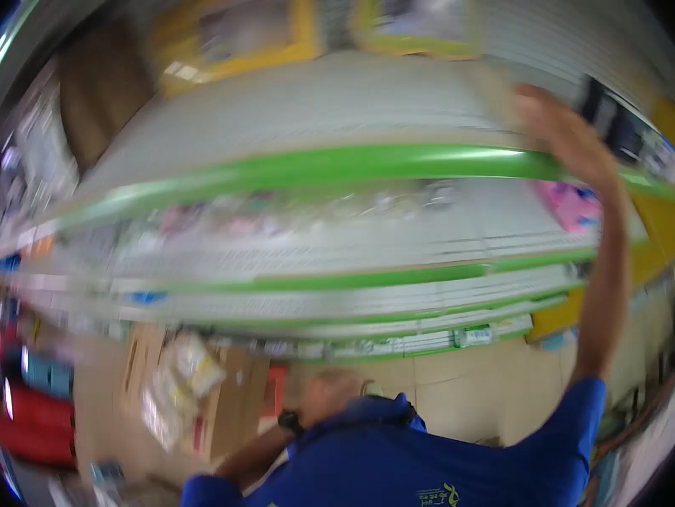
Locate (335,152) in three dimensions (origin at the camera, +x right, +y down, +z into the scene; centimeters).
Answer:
(-0.4, -17.3, 42.3)

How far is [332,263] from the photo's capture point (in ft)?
1.60

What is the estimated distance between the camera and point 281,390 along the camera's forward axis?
4.458 feet

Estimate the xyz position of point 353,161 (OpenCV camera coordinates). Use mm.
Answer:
(27, -159, 432)

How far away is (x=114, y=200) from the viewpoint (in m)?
0.43

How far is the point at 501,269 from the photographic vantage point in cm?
45.6

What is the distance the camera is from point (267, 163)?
1.420 ft

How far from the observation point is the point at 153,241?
52.9 cm

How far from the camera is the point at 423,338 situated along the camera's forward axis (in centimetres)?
138.7

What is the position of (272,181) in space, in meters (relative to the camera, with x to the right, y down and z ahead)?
(-0.118, -0.130, 0.446)

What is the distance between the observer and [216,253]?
1.655ft

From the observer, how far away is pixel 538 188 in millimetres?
478
